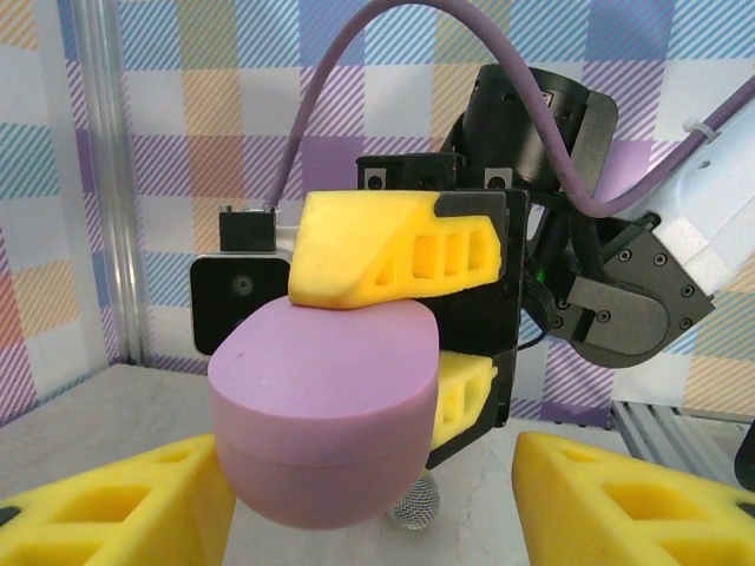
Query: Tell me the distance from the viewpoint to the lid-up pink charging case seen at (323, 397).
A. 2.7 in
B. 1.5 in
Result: A
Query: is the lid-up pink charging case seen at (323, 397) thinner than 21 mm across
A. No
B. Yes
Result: A
